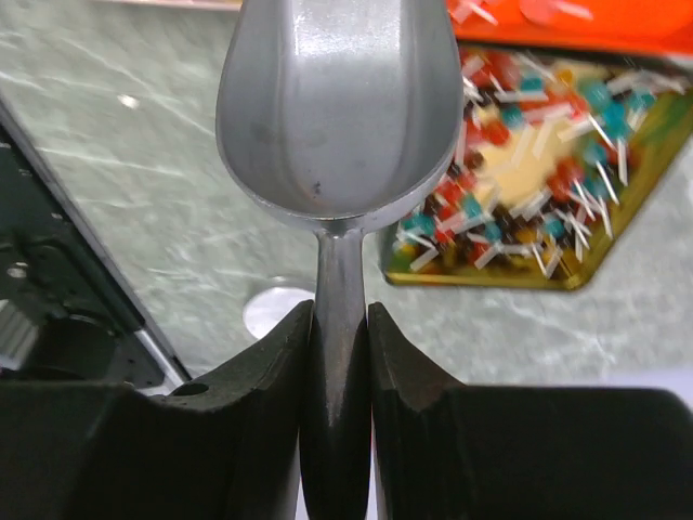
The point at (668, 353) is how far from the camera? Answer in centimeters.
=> 51.4
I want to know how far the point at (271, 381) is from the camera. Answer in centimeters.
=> 8.1
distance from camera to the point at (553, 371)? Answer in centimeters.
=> 51.6
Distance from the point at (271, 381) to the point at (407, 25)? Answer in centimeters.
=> 14.5
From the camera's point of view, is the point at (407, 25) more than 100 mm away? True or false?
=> true
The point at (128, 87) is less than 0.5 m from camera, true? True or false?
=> true
